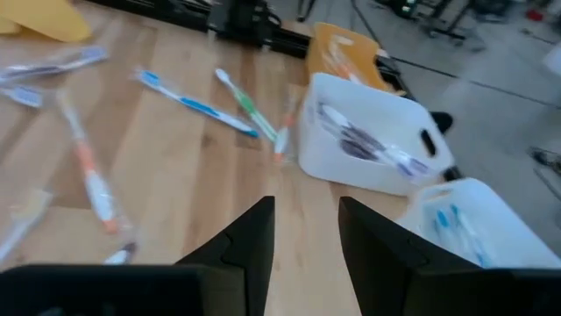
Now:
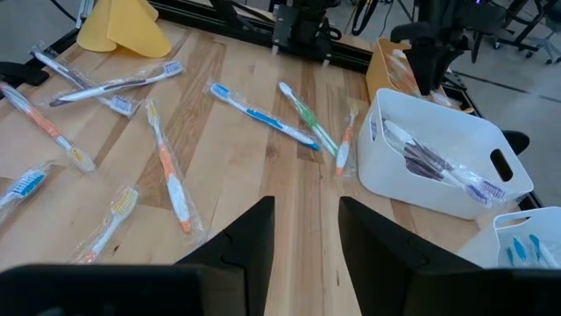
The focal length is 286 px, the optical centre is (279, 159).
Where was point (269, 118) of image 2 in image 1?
[205, 107]
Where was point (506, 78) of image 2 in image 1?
[440, 64]
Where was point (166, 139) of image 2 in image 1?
[85, 132]
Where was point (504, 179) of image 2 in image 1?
[429, 156]
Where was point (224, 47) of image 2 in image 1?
[155, 32]
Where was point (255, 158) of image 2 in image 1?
[189, 148]
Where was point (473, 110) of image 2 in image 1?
[406, 93]
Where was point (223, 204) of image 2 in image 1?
[154, 199]
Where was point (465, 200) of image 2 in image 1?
[395, 178]
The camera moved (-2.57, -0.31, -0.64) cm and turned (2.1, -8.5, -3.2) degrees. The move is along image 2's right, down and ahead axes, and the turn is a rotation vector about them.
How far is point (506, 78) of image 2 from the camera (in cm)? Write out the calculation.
In image 1: (440, 64)
Lens distortion: small
Without the rotation = (440, 64) rotated by (-2.1, 8.5, 3.2) degrees = (505, 77)
Shift in x = 505 − 506 = -1 px, too small to triangulate
Depth ≈ 330.8 cm
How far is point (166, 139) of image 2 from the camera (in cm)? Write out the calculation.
In image 1: (85, 132)
Lens distortion: small
Without the rotation = (85, 132) rotated by (-2.1, 8.5, 3.2) degrees = (143, 136)
Shift in x = 143 − 166 = -23 px
Pixels from centre = 143 − 279 = -136 px
Depth = (focal length × move right − pixels from centre × move ahead) ÷ shift = (286 × (-2.57) − (-136) × (-0.64)) ÷ (-23) = (-735.02 − 87.04) ÷ (-23) = -822.06 ÷ (-23) = 35.7 cm
